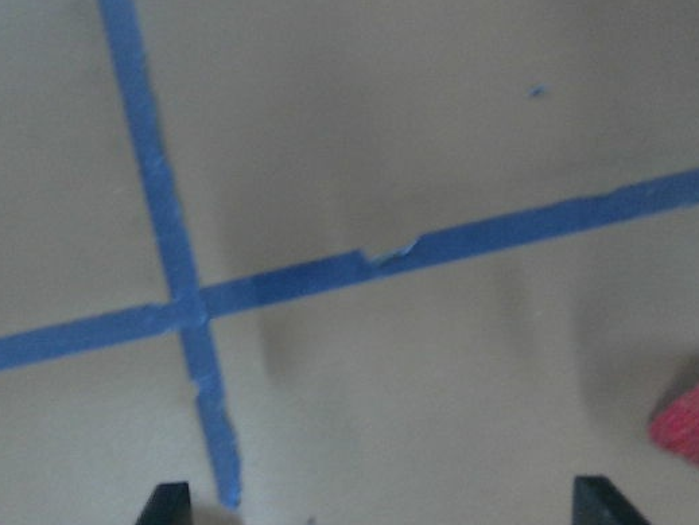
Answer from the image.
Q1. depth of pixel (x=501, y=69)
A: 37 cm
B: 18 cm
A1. B

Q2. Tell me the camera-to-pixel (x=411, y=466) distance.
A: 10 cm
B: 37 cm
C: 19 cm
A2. C

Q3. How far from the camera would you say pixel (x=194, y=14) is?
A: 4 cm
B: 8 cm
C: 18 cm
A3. C

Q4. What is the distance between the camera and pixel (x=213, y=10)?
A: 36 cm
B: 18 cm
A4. B

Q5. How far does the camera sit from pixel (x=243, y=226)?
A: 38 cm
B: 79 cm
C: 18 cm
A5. C

